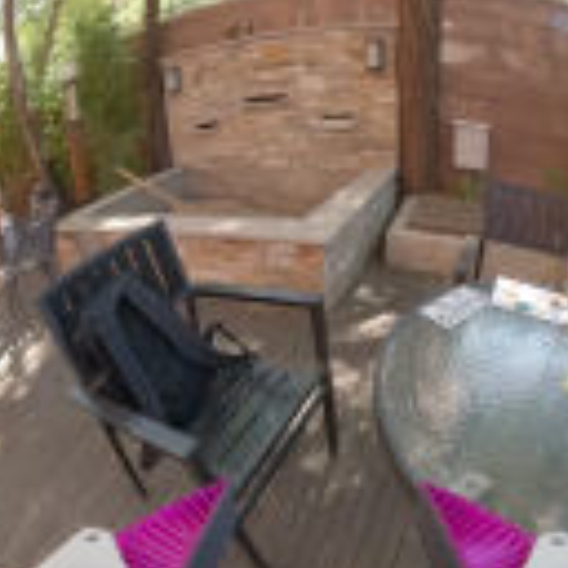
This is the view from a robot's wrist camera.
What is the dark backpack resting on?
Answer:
A black slatted chair
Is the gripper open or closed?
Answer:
The gripper is open, with its two magenta fingers spread apart.
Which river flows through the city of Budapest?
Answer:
The Danube flows through Budapest.
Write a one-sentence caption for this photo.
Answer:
A robot's gripper reaches into a shady patio with outdoor furniture and a stone water feature.
Compared with the brick wall at (295, 95), is the black chair at (175, 348) closer to the camera? Write 1 for yes and 0 for no.
Answer:
1
